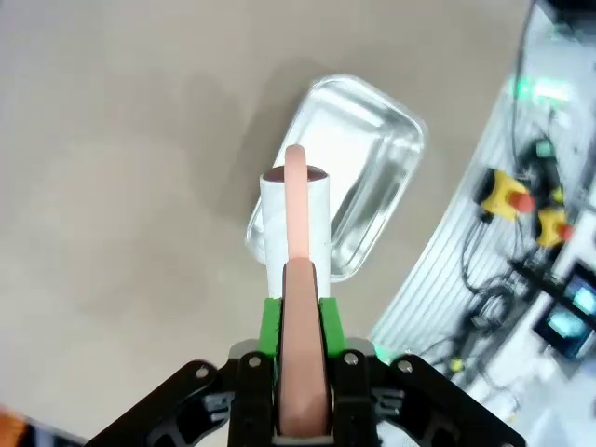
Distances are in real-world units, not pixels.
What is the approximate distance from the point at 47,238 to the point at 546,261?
105.6 centimetres

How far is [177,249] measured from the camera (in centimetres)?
35.2

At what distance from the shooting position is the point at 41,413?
1.316 feet

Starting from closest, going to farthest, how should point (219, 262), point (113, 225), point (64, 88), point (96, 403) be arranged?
point (64, 88)
point (113, 225)
point (219, 262)
point (96, 403)

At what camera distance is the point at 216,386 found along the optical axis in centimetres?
10.0

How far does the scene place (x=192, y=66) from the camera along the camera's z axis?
283 millimetres

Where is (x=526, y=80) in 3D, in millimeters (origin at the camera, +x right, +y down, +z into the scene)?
(458, -296, 519)

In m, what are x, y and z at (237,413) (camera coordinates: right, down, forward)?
(-0.017, 0.053, 0.085)

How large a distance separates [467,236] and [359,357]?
0.621m

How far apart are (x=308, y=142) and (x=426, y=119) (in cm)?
14.6

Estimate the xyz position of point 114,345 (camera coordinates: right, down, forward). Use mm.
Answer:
(-240, 154, 380)

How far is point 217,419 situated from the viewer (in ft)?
0.340

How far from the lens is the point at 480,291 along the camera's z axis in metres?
0.710

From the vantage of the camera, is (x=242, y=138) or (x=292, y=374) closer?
(x=292, y=374)

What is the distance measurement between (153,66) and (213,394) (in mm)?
291

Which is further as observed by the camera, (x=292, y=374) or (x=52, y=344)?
(x=52, y=344)

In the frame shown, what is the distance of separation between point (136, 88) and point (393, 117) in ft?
0.828

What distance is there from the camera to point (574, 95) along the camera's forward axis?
1.475ft

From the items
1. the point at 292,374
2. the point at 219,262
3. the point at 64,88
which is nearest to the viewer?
the point at 292,374

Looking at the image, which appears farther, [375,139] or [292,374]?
[375,139]

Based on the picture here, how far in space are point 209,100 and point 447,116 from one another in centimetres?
27.2

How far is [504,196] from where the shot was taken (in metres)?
0.549

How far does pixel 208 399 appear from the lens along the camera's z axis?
97 mm
